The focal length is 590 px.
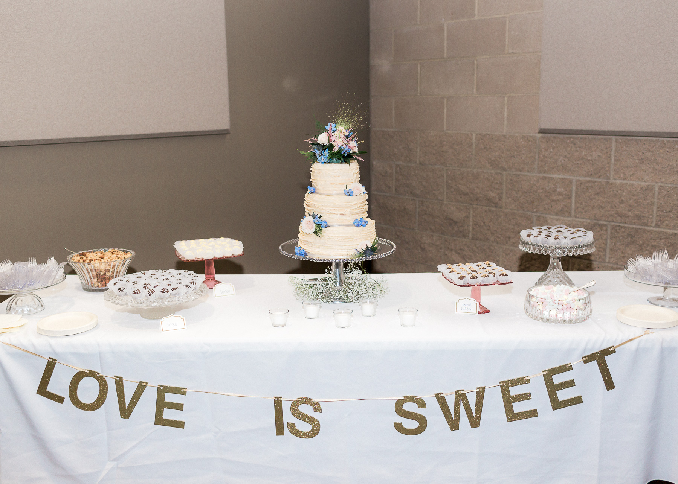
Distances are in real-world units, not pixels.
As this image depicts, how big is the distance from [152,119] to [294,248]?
125 centimetres

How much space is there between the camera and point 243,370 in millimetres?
1834

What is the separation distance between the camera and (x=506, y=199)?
3.39 m

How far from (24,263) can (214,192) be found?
1.28 m

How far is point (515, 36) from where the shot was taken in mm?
3162

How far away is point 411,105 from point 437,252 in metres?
0.96

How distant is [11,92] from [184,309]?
4.19 ft

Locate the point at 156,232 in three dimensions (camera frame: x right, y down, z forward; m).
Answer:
(-0.95, -0.05, 3.06)

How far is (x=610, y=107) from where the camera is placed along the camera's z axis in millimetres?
2908

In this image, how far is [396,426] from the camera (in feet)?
5.99

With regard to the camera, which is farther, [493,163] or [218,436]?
[493,163]

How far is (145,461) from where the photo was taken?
6.16 feet

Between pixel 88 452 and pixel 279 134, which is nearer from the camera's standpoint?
pixel 88 452

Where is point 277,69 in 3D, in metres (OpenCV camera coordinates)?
(-0.36, -1.00, 3.40)

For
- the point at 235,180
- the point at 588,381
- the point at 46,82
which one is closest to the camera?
the point at 588,381

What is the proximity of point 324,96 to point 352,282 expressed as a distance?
1.81m

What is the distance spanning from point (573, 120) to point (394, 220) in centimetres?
136

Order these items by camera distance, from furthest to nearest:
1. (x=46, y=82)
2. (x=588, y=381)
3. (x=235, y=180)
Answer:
1. (x=235, y=180)
2. (x=46, y=82)
3. (x=588, y=381)

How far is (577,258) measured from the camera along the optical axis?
10.5 feet

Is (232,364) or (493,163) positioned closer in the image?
(232,364)

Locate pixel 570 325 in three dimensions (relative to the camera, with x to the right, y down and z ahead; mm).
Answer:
(738, 267, 1867)

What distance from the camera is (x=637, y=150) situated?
9.37 feet

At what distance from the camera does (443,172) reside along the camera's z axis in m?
3.66
